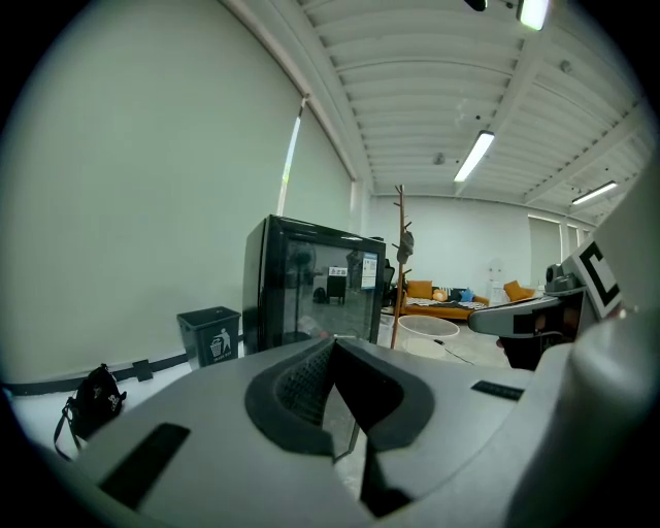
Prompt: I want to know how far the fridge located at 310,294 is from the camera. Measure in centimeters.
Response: 34.7 cm

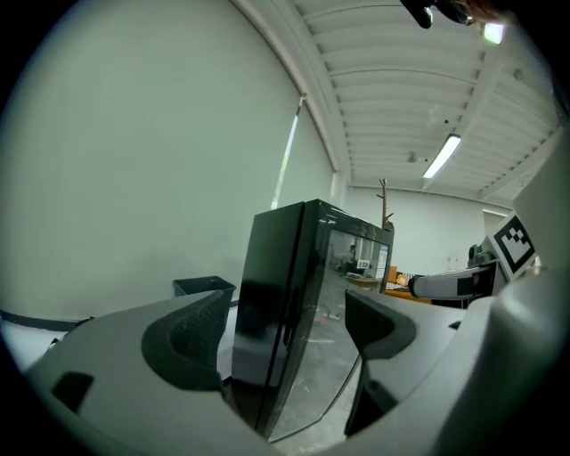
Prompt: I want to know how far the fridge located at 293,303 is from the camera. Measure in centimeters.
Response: 22.0 cm

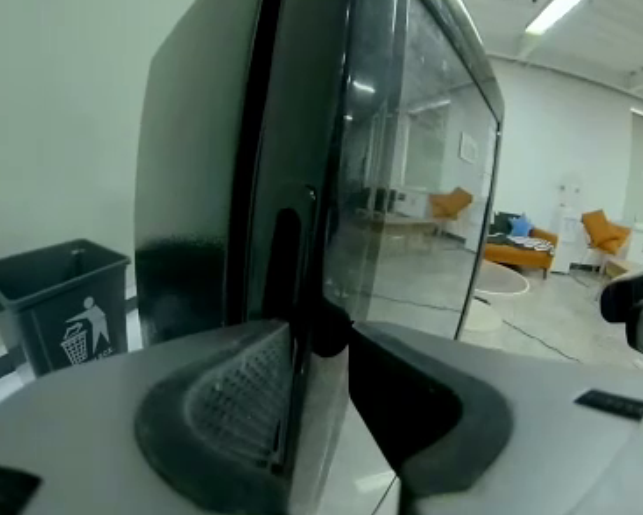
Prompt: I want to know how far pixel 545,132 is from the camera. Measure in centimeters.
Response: 260.6 cm

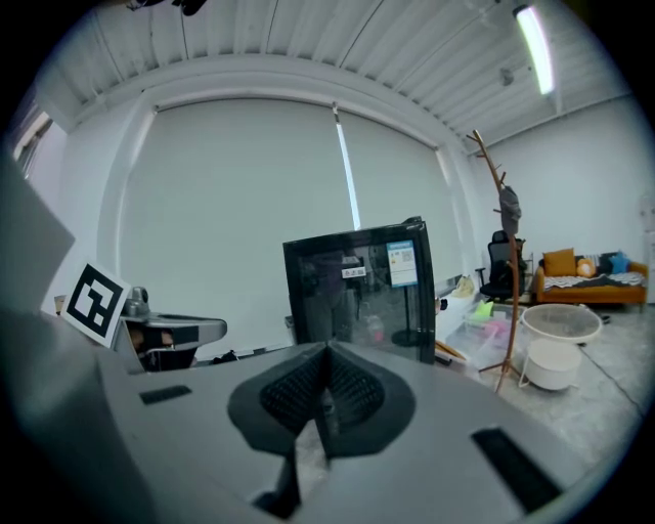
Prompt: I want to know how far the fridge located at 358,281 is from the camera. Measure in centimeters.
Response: 38.4 cm

